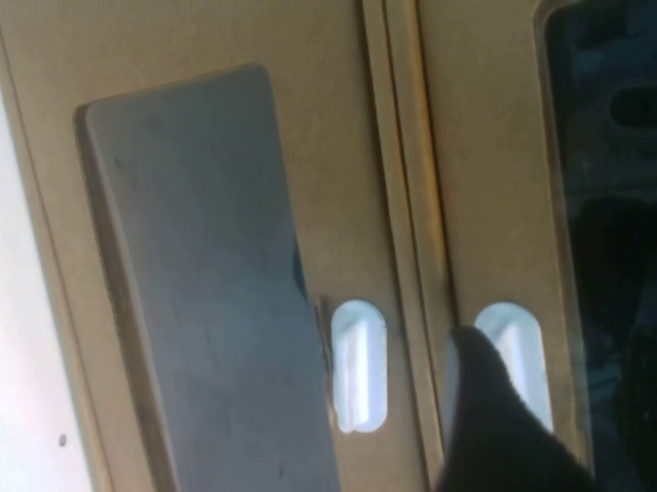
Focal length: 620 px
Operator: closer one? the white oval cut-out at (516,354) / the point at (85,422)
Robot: the white oval cut-out at (516,354)
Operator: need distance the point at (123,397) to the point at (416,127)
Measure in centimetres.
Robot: approx. 14.4 cm
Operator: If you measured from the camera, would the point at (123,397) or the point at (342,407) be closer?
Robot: the point at (342,407)
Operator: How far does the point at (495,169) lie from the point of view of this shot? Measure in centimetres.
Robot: approx. 14.9 cm
